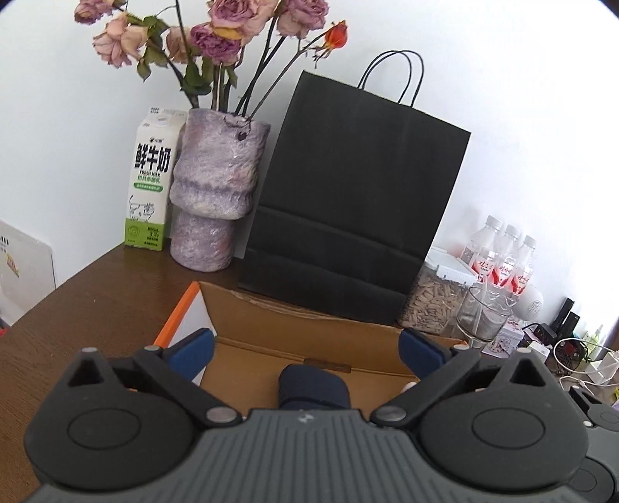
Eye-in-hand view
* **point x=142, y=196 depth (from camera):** 40 cm
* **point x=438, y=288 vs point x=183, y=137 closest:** point x=183, y=137
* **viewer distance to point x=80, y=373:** 6 cm
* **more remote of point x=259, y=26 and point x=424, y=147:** point x=424, y=147
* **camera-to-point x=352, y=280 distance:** 42 cm
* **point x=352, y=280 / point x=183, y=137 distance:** 33 cm
